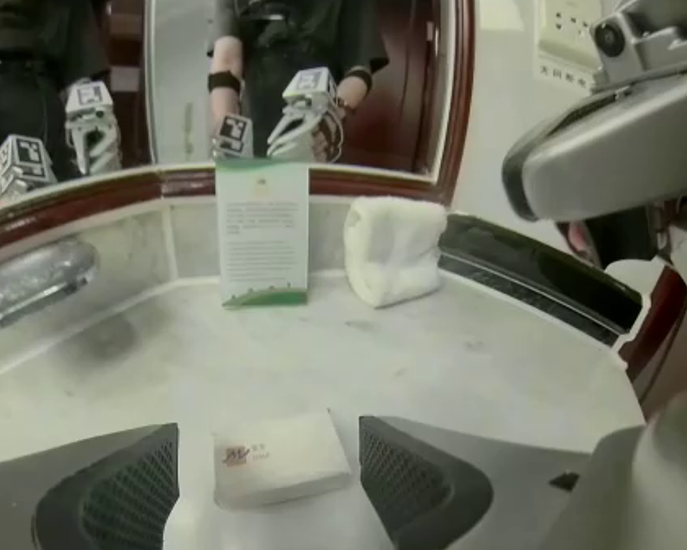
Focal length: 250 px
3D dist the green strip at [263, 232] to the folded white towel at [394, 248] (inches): 6.1
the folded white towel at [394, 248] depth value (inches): 12.0
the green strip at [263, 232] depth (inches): 9.2
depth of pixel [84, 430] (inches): 3.2
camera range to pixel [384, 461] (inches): 3.0
